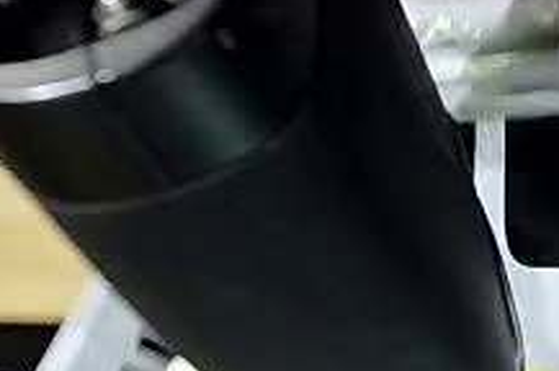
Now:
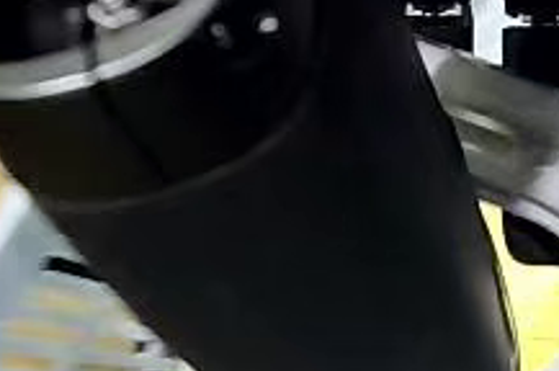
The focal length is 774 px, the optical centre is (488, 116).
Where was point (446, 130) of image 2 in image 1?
on the gripper
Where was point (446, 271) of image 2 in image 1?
on the gripper
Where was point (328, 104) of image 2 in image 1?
on the gripper
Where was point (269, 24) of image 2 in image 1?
on the gripper
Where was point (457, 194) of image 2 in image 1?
on the gripper
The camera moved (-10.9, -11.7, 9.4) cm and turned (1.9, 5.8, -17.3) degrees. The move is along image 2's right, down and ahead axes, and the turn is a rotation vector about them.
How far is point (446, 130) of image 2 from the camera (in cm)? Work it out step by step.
Same point in image 1: it moves with the camera, so can't triangulate
Depth ≈ 8.0 cm
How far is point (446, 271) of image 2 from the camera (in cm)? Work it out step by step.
Same point in image 1: it moves with the camera, so can't triangulate
Depth ≈ 8.4 cm
